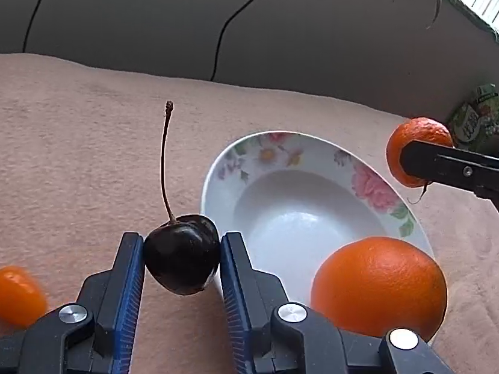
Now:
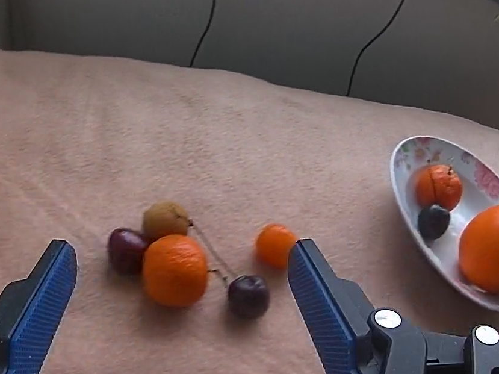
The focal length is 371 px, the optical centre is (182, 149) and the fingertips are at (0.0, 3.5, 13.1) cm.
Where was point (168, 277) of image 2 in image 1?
out of view
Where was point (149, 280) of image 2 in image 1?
out of view
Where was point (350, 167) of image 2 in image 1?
[162, 175]
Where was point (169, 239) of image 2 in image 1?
out of view
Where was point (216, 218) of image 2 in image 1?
out of view
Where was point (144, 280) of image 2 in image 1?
out of view
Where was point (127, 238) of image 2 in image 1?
out of view
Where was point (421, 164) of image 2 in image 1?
[268, 169]
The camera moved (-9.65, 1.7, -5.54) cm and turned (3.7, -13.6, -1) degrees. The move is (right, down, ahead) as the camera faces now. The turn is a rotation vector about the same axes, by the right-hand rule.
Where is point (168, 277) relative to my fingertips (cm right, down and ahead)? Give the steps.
In image 1: out of view, so can't triangulate
Depth by eye ≈ 16.6 cm
Right of the camera ≈ -0.6 cm
Down from the camera ≈ 6.0 cm
From the fingertips = (right, down, depth) - fingertips = (-0.6, 6.0, 16.6) - (0.0, 3.5, 13.1) = (-0.6, 2.5, 3.5) cm
Between the fingers? no
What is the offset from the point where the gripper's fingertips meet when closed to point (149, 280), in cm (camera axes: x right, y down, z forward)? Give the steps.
In image 1: out of view, so can't triangulate
Depth by eye ≈ 16.9 cm
Right of the camera ≈ -1.6 cm
Down from the camera ≈ 6.2 cm
From the fingertips = (right, down, depth) - fingertips = (-1.6, 6.2, 16.9) - (0.0, 3.5, 13.1) = (-1.6, 2.7, 3.8) cm
Between the fingers? no
